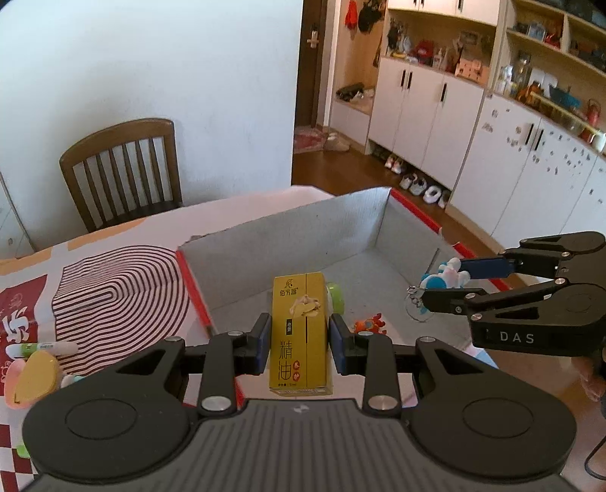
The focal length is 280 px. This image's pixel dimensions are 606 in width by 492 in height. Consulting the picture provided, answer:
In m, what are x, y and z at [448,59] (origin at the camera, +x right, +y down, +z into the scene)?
(1.176, -1.520, 1.624)

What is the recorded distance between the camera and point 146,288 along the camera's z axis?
33.4 centimetres

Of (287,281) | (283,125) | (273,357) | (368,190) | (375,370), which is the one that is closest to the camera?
(375,370)

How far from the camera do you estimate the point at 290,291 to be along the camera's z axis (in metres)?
0.159

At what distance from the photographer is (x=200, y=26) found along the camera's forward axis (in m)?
0.708

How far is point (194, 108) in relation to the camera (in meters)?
0.915

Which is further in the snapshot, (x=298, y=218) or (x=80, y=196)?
(x=80, y=196)

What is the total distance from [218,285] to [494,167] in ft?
5.973

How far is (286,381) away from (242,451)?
0.279 feet

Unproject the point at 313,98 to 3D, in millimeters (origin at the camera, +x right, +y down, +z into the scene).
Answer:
(151, -1646, 2731)

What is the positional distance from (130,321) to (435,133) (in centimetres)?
209.1

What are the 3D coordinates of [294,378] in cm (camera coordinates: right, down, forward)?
(-0.3, 6.0, 12.6)

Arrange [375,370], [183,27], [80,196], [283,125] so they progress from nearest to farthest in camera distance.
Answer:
[375,370] < [183,27] < [80,196] < [283,125]

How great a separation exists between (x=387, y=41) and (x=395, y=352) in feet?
8.367

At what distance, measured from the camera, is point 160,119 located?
842 mm

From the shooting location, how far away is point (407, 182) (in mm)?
2077

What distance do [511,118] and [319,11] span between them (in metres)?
2.098

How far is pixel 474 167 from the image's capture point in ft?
5.109

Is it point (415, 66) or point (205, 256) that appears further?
point (415, 66)

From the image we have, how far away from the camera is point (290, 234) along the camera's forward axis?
0.320 metres

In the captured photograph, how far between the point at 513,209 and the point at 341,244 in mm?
1644

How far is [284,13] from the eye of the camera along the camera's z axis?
79.7 centimetres
